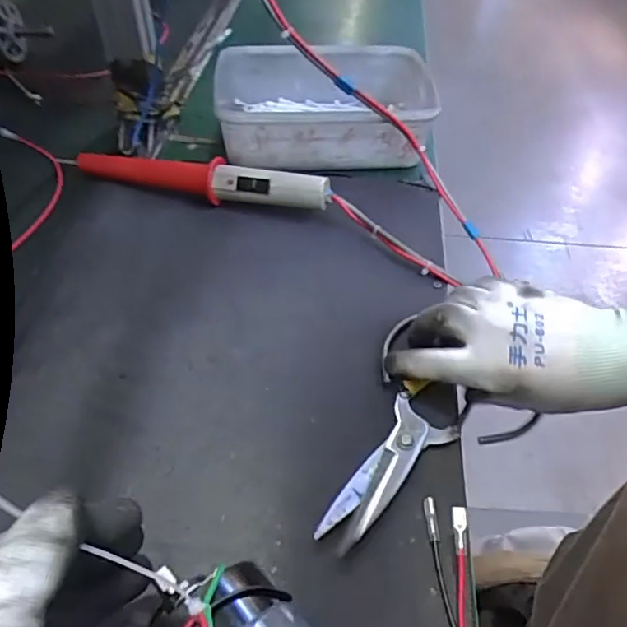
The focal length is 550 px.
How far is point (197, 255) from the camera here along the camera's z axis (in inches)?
18.93

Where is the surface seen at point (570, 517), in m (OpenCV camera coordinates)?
(0.507, 0.403, 1.077)

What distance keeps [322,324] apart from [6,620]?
0.307 m

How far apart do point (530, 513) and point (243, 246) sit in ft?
2.953

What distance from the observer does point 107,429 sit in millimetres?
366

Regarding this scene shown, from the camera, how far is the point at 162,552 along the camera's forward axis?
31.1 cm

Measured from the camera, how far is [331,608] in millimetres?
296

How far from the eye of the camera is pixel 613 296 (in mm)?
1504

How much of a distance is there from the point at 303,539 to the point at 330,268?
0.768 feet

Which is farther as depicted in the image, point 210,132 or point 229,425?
point 210,132

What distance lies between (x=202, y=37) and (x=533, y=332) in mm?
717

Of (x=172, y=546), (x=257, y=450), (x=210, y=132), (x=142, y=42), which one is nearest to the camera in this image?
(x=172, y=546)

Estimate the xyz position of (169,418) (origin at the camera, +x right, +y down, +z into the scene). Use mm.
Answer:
(-98, 71, 372)

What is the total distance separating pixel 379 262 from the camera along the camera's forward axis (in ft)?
1.585

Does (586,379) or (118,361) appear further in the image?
(118,361)

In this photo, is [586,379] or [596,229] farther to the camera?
[596,229]

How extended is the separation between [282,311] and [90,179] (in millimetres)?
262

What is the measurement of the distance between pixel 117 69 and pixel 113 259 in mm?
223

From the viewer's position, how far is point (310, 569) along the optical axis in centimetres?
30.8

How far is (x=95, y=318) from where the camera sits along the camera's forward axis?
1.432 ft

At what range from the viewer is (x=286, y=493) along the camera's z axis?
1.111 feet

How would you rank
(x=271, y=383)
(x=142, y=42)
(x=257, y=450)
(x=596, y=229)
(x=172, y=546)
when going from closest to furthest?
(x=172, y=546), (x=257, y=450), (x=271, y=383), (x=142, y=42), (x=596, y=229)

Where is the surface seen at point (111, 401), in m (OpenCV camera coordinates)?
(-0.140, 0.061, 0.379)
